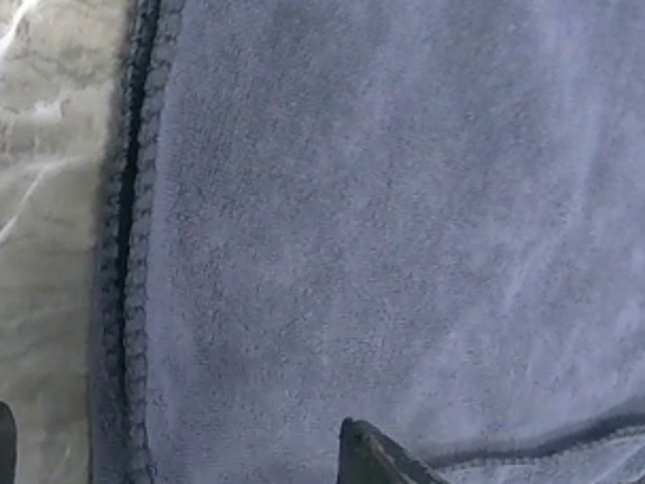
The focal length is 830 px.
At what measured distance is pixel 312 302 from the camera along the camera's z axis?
0.205 metres

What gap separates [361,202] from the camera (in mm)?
207

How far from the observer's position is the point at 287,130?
0.612ft

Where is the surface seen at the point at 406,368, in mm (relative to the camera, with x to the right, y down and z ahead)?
(23, 35, 234)

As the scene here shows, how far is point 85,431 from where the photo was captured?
180 millimetres

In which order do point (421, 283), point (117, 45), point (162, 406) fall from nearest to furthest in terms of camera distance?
point (117, 45)
point (162, 406)
point (421, 283)

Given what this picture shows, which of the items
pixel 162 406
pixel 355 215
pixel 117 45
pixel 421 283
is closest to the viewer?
pixel 117 45

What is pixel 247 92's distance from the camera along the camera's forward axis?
0.177 meters

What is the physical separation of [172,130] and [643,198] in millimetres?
174

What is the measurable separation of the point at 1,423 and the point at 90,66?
70 mm

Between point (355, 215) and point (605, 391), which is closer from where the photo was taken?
point (355, 215)

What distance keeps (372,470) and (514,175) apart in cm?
13.7

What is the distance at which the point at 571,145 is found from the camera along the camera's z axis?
0.820 feet

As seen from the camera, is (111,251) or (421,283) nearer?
(111,251)

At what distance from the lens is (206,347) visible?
0.615ft

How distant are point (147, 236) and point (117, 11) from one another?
0.145 ft

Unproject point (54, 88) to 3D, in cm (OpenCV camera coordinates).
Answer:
(-5.1, -2.9, 15.5)

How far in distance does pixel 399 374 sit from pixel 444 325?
0.019m

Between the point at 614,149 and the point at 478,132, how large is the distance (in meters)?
0.060

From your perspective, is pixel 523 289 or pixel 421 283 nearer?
pixel 421 283

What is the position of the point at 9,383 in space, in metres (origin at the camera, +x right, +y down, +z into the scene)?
(-0.065, 0.029, 0.165)

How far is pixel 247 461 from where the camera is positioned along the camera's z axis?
206mm

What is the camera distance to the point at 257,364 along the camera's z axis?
0.199 meters
